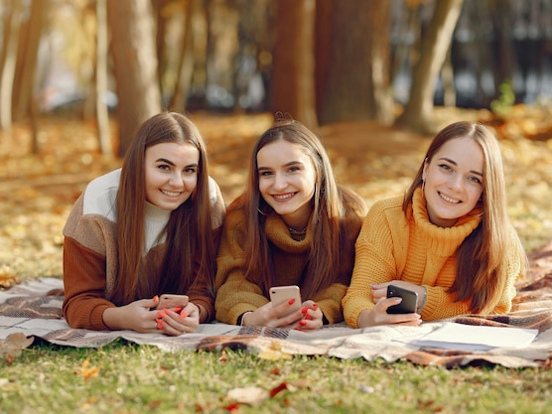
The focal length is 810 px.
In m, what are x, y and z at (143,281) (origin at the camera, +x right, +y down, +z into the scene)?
(-0.70, 0.39, 4.31)

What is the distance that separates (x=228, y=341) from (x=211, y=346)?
0.08 meters

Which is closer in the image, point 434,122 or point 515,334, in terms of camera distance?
point 515,334

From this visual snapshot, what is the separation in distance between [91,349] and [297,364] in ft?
3.14

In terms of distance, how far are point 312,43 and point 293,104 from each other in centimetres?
187

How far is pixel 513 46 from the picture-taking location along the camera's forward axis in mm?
26844

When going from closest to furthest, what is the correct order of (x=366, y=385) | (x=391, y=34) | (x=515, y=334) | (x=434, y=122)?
(x=366, y=385) < (x=515, y=334) < (x=434, y=122) < (x=391, y=34)

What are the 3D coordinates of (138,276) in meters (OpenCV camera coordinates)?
(-0.72, 0.36, 4.27)

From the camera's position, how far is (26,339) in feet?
12.4

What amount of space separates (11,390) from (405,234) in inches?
83.9

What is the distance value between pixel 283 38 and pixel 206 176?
7.51 metres

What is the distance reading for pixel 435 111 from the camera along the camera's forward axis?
65.6 ft

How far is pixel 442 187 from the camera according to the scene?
4.11m

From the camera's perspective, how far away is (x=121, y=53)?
9773 millimetres

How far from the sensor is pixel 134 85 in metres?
9.84

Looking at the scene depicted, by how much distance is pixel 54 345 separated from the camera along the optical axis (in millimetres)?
3795

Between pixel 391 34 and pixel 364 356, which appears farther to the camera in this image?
pixel 391 34

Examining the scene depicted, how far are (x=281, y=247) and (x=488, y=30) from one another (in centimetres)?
2411

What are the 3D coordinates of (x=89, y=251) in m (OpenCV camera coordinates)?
(-0.96, 0.23, 4.21)

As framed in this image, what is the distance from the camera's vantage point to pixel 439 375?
324 centimetres

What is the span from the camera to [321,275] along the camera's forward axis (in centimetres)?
431

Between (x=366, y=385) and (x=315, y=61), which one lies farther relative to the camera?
(x=315, y=61)

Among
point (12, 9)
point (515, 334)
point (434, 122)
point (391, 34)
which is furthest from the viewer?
point (391, 34)
